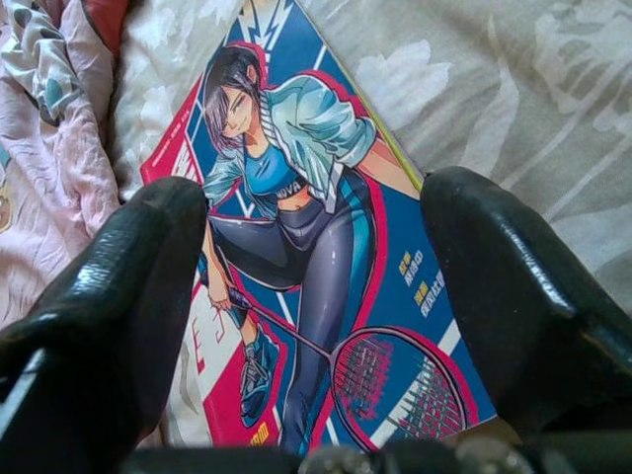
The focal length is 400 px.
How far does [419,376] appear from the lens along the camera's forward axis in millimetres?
128

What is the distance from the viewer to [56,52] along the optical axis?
14.57 inches

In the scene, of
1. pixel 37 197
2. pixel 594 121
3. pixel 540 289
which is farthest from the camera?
pixel 37 197

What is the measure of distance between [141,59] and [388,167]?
0.295 m

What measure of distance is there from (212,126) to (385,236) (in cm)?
13.2

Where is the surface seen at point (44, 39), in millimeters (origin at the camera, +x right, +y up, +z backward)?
(-253, 183, -376)

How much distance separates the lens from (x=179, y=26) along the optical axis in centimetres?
30.9

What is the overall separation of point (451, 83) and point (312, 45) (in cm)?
7.6

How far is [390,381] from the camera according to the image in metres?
0.133

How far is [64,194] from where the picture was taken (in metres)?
0.326

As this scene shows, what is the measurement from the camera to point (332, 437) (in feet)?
0.475

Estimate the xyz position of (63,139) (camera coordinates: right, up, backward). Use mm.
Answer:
(-214, 80, -339)

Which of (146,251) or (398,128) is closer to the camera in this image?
(146,251)

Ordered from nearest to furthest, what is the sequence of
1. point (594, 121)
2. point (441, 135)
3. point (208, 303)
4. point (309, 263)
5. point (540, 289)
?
point (540, 289)
point (594, 121)
point (441, 135)
point (309, 263)
point (208, 303)

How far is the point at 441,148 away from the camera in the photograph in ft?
0.461

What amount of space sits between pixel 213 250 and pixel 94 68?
263 millimetres

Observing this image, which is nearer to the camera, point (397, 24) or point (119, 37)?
point (397, 24)

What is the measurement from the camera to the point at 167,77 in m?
0.307

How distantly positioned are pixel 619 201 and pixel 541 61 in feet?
0.162

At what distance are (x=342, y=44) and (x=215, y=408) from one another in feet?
0.598

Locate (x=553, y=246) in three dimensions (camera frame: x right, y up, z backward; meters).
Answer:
(0.038, -0.002, -0.062)

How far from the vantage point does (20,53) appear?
39.1cm

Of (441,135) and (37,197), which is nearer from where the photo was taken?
(441,135)
